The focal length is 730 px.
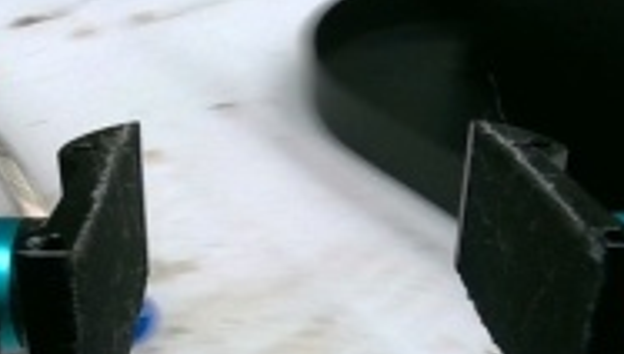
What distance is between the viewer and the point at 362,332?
0.238 metres

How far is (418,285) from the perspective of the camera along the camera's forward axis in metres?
0.255

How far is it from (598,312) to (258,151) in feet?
0.820

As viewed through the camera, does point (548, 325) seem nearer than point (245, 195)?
Yes

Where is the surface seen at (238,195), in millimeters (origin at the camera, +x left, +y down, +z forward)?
(30, 8, 297)

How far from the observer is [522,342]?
9.7cm

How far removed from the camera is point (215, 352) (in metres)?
0.230

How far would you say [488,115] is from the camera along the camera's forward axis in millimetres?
347

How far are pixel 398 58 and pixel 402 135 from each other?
0.365ft

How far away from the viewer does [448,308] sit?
246 mm

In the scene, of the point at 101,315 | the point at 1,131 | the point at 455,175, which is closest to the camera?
the point at 101,315

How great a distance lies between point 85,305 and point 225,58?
32.9 centimetres

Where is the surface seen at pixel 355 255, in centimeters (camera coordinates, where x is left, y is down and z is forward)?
(-1.5, 2.9, 26.8)

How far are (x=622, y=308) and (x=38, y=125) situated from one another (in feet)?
1.026

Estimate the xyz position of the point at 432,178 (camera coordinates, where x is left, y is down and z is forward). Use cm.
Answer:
(-4.5, 0.1, 28.3)

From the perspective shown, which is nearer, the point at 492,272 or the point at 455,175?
the point at 492,272

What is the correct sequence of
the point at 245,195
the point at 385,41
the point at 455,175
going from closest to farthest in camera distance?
1. the point at 455,175
2. the point at 245,195
3. the point at 385,41

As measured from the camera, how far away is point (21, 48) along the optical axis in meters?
0.408

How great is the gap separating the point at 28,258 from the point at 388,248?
20.7 centimetres

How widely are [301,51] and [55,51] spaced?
0.140 metres

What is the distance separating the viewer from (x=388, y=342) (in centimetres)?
23.4

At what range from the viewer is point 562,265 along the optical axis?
0.086m
